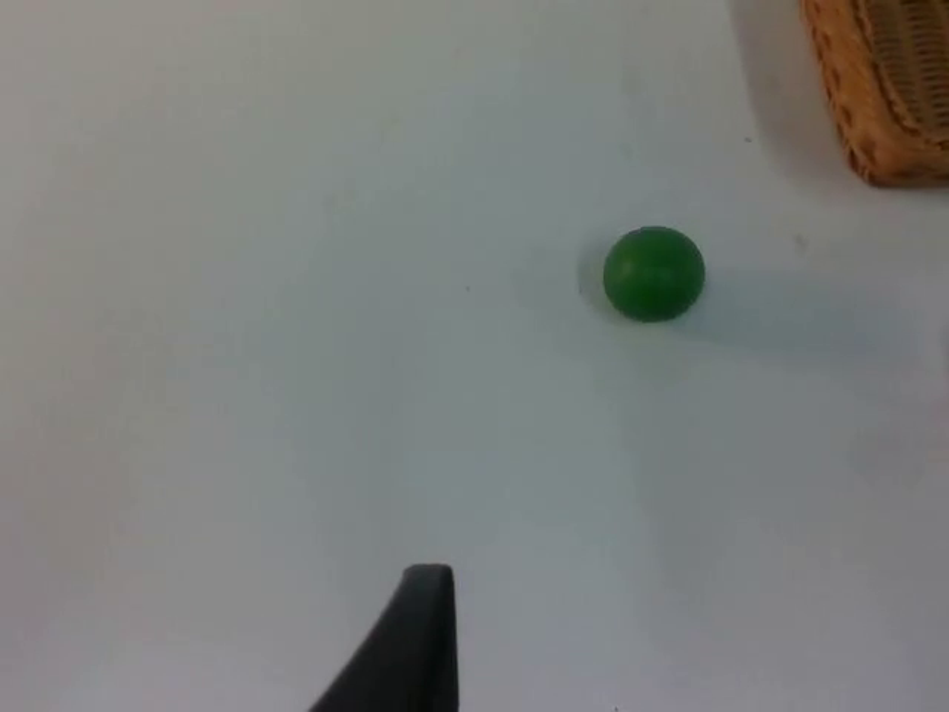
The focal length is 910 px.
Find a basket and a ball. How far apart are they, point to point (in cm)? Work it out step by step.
Basket: pixel (888, 89), depth ≈ 42.2 cm
Ball: pixel (653, 273), depth ≈ 39.2 cm
Gap in the image plane ≈ 14.3 cm
Depth gap = 42.2 - 39.2 = 3.0 cm
Total distance = sqrt(gap in the image plane^2 + depth gap^2) = sqrt(14.3^2 + 3.0^2) = 14.6 cm
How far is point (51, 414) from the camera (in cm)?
37.4
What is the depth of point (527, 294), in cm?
42.3
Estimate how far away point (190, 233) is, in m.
0.41
